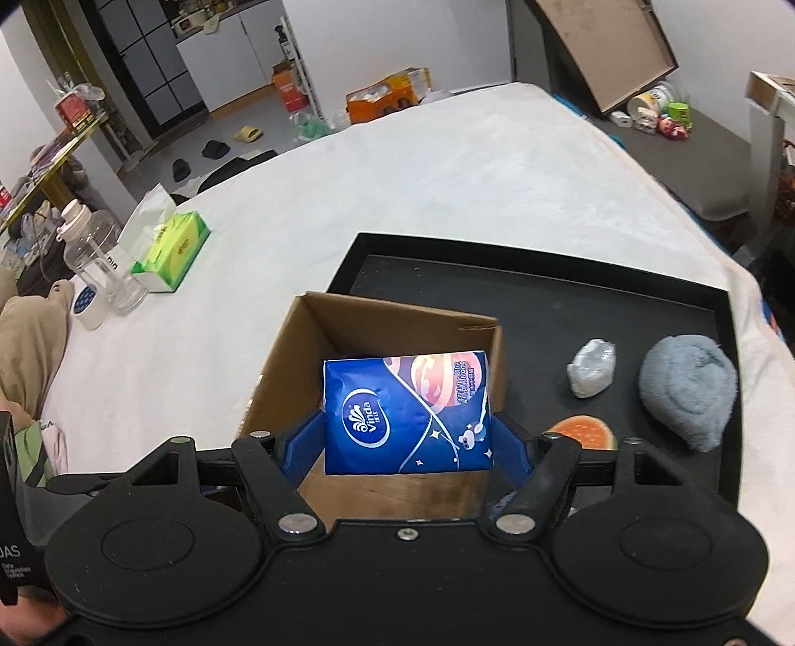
Hey, how wide's the blue tissue pack at x=396, y=413?
Answer: approx. 61mm
Q: distance between the black tray at x=550, y=303 and the blue tissue pack at x=396, y=413?
Answer: approx. 269mm
Which is the far one, the blue tissue pack at x=396, y=413 or the black tray at x=550, y=303?
Answer: the black tray
